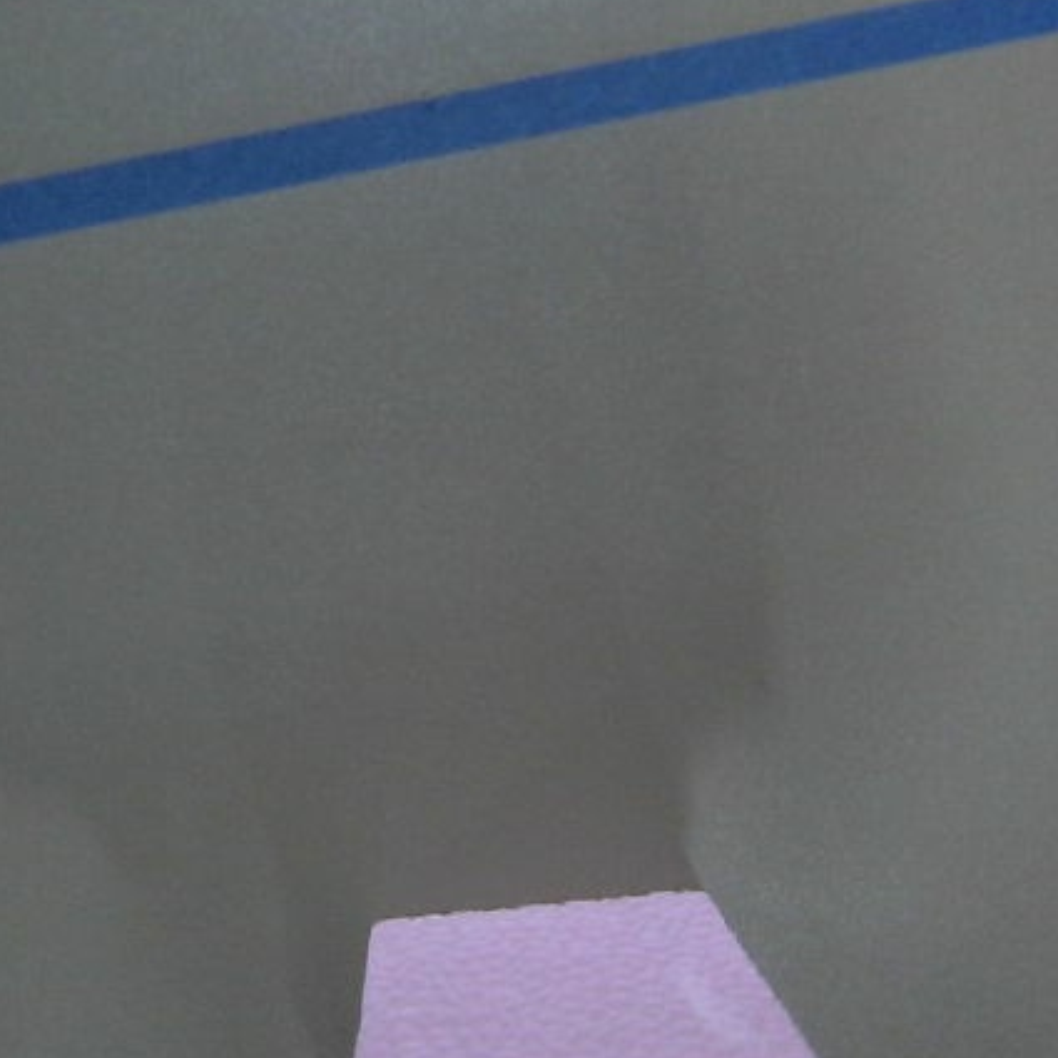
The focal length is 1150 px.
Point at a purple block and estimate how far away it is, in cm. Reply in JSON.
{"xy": [616, 1009], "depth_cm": 16.5}
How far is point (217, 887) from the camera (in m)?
0.210
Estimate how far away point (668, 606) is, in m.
0.207
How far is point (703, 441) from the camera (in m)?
0.205
